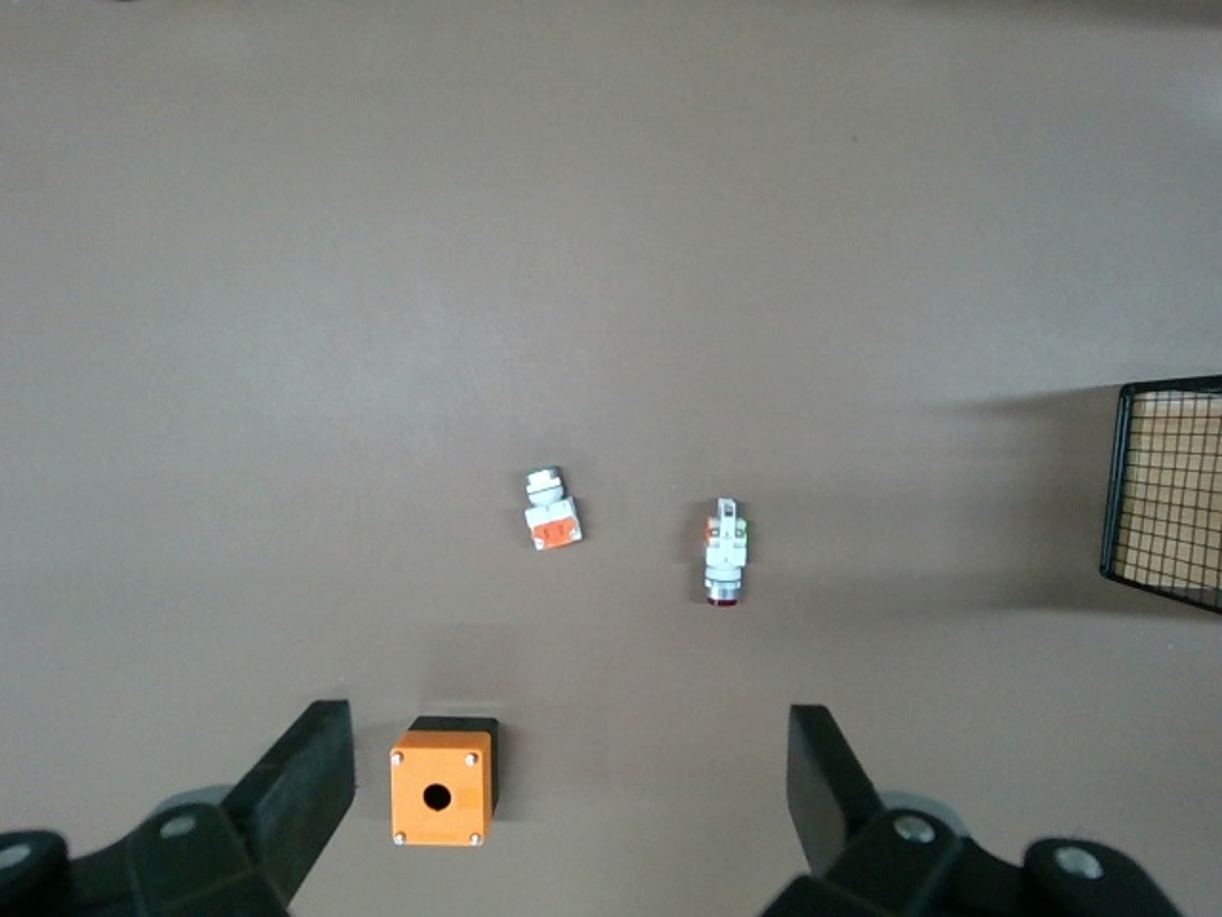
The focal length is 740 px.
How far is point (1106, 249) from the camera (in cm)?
58.4
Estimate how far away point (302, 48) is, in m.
0.593
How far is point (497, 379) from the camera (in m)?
0.605
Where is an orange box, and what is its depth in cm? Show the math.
Pixel: (443, 763)
Edge pixels: (443, 717), (443, 845)
Apparent span = 845 − 717 = 128 px
Actual span ≈ 9.7 cm
Depth = focal length × actual span / apparent span = 740 × 9.7 / 128 = 56.1 cm
